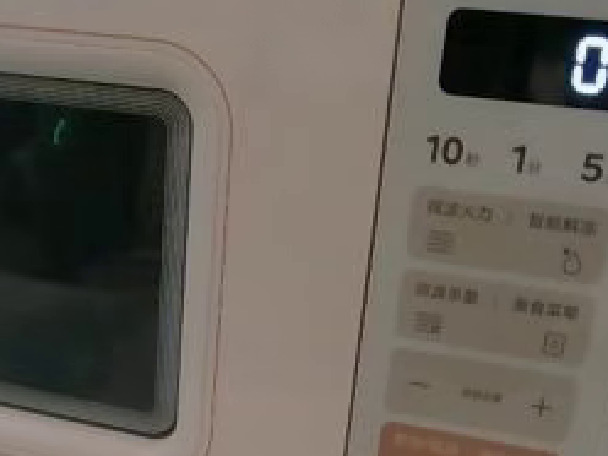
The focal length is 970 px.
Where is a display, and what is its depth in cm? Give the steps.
Position in the image: (570, 62)
Edges: (536, 101), (544, 16)
Size in pixels = √((544 − 536)² + (101 − 16)²) = 85 px
Actual size ≈ 2.3 cm
Depth = focal length × actual size ÷ size in pixels = 970 × 2.3 ÷ 85 = 26.2 cm
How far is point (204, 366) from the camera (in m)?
0.34
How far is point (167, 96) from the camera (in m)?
0.31
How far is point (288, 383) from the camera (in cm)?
33.1
